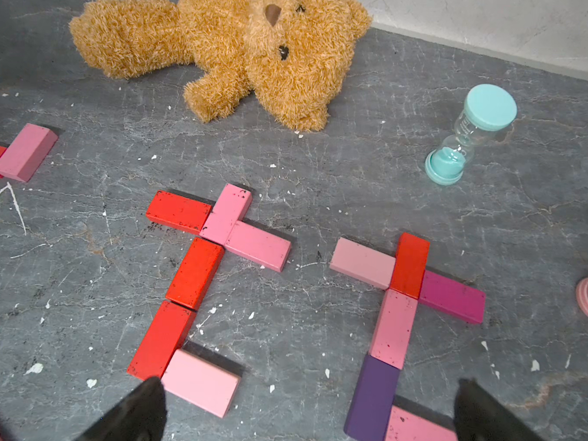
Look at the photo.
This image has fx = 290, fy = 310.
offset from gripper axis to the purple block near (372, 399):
4.8 centimetres right and 14.3 centimetres down
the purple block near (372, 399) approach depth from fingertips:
9.6 centimetres
